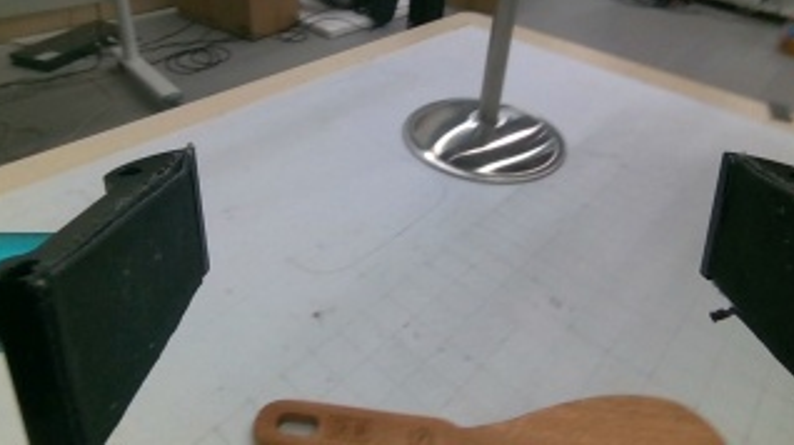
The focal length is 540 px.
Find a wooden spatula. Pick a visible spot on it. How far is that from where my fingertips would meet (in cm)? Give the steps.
Where the fingertips would meet: at (445, 180), depth ≈ 11.4 cm
Wooden spatula: at (600, 421), depth ≈ 26.8 cm
Forward = object depth - fingertip depth = 26.8 - 11.4 = 15.4 cm
Right of the fingertips ≈ 9.0 cm
Down from the fingertips ≈ 13.0 cm
Distance = sqrt(forward^2 + right^2 + down^2) = sqrt(15.4^2 + 9.0^2 + 13.0^2) = 22.1 cm
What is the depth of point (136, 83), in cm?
193.1
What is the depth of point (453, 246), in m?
0.375
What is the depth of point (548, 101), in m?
0.577
